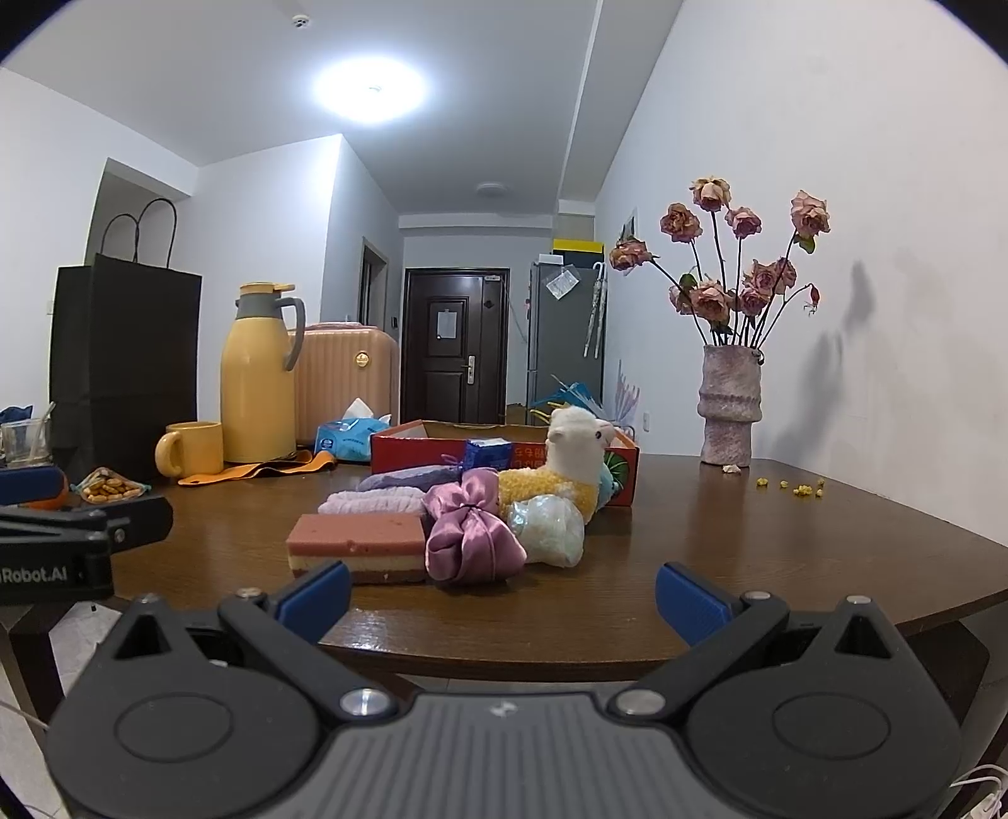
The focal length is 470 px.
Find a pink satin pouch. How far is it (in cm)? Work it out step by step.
Position in the image: (470, 547)
Opposite edges: (426, 546), (500, 519)
Size in pixels = sqrt((500 - 426)^2 + (546 - 519)^2) = 79 px
Actual size ≈ 5.6 cm
Distance = focal length * actual size / size in pixels = 470 * 5.6 / 79 = 33.3 cm
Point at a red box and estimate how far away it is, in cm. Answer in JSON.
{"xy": [418, 441], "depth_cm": 56.1}
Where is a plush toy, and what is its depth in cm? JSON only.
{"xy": [579, 439], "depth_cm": 43.4}
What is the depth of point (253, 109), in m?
2.15
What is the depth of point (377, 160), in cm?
323.6
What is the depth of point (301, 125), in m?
2.49
